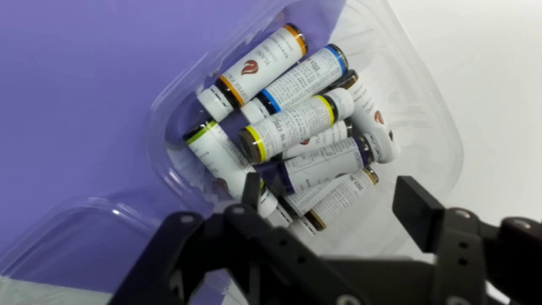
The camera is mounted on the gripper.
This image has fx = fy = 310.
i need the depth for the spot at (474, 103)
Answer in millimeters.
It's 284 millimeters away.
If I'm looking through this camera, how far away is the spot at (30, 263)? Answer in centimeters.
It's 20.8 centimeters away.
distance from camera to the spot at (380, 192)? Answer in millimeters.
Roughly 273 millimeters from the viewpoint.
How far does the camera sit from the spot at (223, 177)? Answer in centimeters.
Its depth is about 20.4 centimeters.
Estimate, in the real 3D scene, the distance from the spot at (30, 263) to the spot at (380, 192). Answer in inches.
It's about 10.5 inches.
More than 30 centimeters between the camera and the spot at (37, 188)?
Nope
